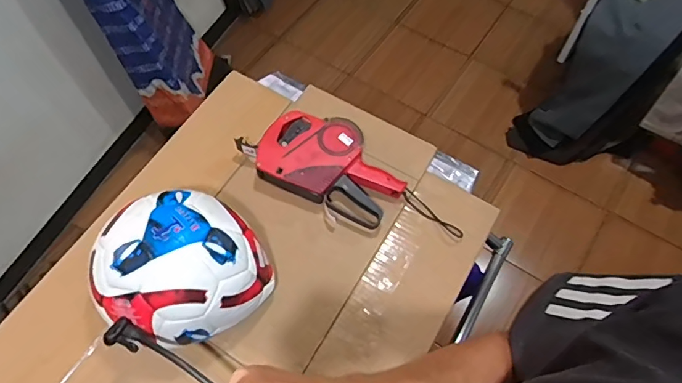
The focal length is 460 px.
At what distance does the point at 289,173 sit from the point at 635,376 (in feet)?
1.642

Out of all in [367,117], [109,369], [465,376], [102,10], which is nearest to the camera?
[465,376]

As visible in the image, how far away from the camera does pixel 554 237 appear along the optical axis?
205.3 cm

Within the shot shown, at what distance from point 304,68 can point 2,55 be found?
117.8 centimetres

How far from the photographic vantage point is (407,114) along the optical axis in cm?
219.2

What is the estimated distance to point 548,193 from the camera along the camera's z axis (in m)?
2.019

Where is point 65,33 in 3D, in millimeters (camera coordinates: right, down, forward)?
(-994, -570, 1672)

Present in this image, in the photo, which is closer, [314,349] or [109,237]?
[109,237]

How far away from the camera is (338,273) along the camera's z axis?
67.9cm

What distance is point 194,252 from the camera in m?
0.538

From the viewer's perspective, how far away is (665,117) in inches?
71.02

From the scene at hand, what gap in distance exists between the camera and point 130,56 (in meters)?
1.560

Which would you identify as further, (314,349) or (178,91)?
(178,91)

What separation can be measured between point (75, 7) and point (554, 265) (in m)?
2.185

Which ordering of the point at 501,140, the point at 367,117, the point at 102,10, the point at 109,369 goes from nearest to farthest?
1. the point at 109,369
2. the point at 367,117
3. the point at 102,10
4. the point at 501,140

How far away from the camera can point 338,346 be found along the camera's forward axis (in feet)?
2.047

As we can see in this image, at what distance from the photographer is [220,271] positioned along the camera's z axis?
0.549 m

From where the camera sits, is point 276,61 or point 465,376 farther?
point 276,61

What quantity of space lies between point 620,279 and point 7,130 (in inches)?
74.86

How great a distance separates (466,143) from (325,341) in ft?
5.430

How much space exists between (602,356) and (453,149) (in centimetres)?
192.8

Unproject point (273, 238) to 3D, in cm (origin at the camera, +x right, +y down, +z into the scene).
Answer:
(-10.1, 7.0, 69.3)

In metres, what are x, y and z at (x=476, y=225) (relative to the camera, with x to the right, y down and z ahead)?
(0.203, 0.051, 0.696)
